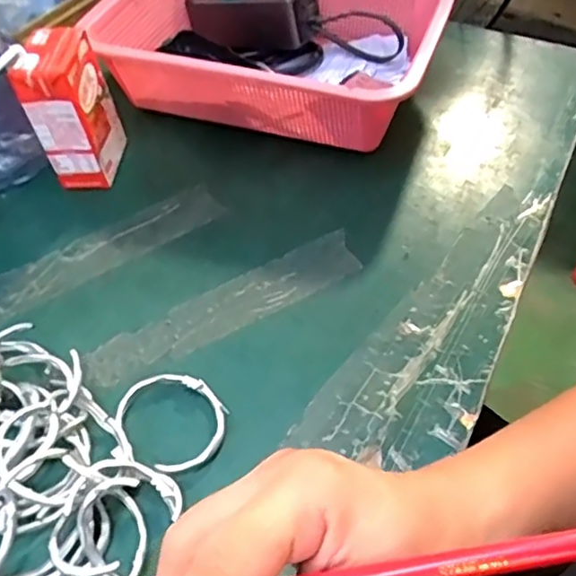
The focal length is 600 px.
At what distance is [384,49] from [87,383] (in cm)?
39.3

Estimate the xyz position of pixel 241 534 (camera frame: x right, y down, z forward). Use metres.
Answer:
(-0.014, 0.074, 0.182)

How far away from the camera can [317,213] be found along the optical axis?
0.47 meters

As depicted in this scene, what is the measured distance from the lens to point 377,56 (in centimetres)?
55.3

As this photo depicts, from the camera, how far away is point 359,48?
57.2cm

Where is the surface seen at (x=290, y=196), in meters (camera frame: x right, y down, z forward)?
(0.002, -0.073, 0.480)

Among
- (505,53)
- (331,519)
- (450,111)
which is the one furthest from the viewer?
(505,53)

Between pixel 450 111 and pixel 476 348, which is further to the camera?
pixel 450 111

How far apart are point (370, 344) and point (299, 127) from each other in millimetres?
213

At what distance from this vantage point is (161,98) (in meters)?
0.54

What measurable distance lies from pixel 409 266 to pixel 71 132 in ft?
0.91

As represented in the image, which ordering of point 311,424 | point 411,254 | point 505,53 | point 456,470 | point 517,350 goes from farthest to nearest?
point 517,350 → point 505,53 → point 411,254 → point 311,424 → point 456,470

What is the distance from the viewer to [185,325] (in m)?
0.42

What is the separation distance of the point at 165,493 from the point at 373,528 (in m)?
0.17

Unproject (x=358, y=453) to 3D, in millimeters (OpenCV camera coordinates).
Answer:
(42, 97, 350)

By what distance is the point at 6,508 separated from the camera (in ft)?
1.07

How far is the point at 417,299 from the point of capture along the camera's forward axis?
41.9 centimetres

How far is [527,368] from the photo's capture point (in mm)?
1171

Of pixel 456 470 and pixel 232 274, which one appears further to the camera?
pixel 232 274

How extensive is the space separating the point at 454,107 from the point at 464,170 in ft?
0.30

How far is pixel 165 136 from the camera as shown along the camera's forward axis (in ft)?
1.80

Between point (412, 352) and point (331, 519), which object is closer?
point (331, 519)

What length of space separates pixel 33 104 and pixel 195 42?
0.583 ft
